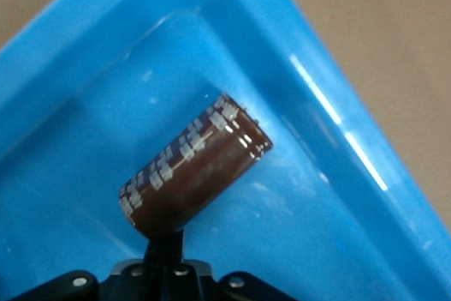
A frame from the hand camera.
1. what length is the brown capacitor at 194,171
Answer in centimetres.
approx. 6.0 cm
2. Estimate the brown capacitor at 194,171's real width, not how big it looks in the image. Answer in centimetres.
approx. 2.6 cm
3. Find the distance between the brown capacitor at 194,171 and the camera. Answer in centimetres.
approx. 11.9 cm
